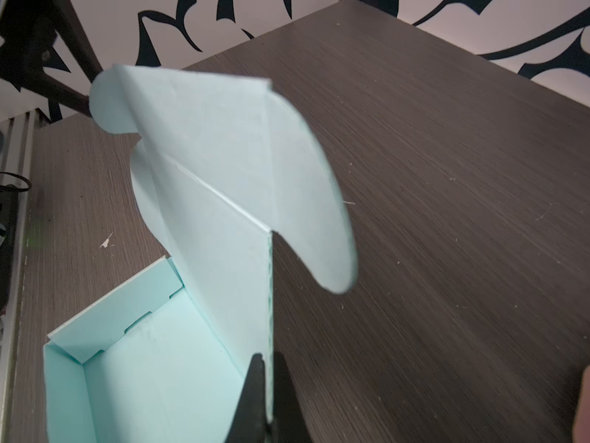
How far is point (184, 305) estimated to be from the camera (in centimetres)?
22.7

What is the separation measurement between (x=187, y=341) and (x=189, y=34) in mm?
581

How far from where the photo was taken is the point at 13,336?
0.742ft

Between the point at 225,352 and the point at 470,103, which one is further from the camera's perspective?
the point at 470,103

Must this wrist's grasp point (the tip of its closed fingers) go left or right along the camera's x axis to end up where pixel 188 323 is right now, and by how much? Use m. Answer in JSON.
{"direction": "left", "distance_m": 0.087}

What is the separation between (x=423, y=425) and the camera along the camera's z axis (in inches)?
7.48

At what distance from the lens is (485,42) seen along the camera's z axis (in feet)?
1.490

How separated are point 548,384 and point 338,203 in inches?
10.19

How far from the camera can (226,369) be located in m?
0.197

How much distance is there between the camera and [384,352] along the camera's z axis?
0.214 m

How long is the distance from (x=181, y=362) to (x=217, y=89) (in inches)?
8.46

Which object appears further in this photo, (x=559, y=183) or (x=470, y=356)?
(x=559, y=183)

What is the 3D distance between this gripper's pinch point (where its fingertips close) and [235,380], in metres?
0.126

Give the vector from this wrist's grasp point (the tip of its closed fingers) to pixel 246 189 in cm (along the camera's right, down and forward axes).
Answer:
(-0.3, -6.0, -2.0)

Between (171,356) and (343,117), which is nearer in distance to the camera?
(171,356)

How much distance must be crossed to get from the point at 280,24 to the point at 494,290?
2.149 feet

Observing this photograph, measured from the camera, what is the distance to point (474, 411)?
0.195m

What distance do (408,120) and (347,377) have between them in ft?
1.026

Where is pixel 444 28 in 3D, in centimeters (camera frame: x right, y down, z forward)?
(27.1, -33.3, 49.7)

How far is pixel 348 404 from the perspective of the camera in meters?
0.196

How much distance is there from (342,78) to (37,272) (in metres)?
0.503

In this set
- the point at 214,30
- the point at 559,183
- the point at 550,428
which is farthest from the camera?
the point at 214,30

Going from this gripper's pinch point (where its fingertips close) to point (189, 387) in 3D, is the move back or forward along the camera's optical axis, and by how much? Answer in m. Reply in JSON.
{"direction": "forward", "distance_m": 0.097}

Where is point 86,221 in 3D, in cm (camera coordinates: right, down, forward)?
(-27.7, 0.0, 29.9)

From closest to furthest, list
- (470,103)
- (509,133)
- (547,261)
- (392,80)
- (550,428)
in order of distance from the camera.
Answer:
(550,428)
(547,261)
(509,133)
(470,103)
(392,80)

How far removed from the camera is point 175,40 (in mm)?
504

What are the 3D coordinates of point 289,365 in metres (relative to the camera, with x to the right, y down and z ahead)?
(-0.006, 0.114, 0.209)
